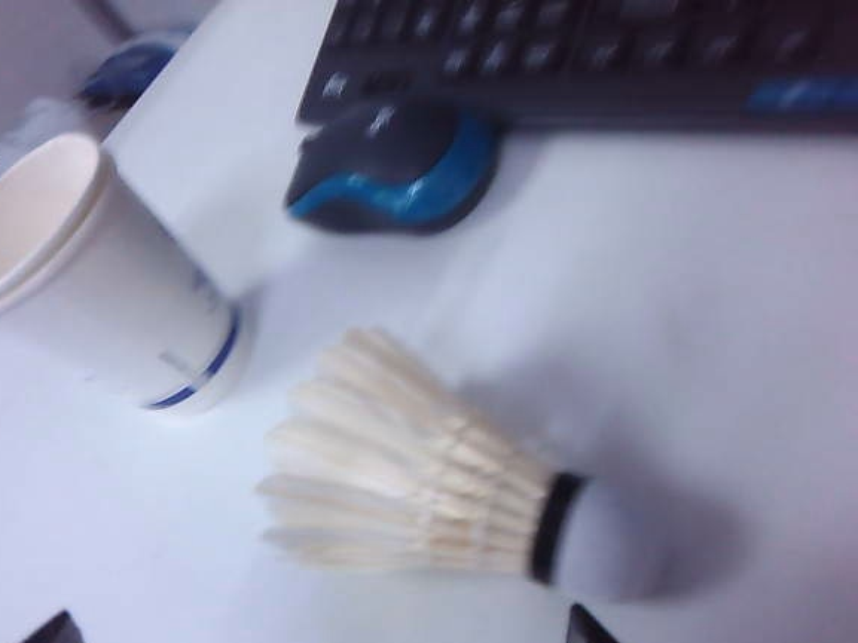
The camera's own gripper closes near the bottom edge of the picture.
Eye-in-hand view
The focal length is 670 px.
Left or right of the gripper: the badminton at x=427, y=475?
right

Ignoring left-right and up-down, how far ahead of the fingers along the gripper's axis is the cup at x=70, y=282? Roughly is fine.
12 cm

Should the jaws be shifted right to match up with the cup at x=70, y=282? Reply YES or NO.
NO

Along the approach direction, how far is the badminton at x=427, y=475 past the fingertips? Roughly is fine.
5 cm

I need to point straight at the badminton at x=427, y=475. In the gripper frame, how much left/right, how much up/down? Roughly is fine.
2 cm right; 2 cm down

